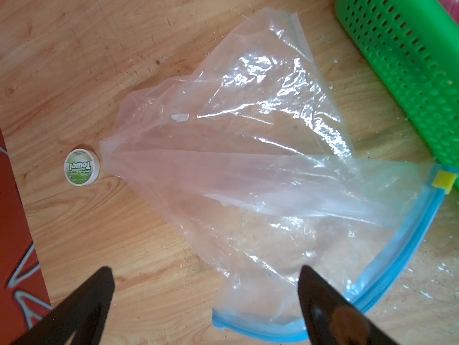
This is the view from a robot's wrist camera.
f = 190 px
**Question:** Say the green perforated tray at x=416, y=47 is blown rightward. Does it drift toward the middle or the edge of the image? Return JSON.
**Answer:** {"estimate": "the edge"}

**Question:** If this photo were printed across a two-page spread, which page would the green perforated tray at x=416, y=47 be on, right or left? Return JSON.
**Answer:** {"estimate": "right"}

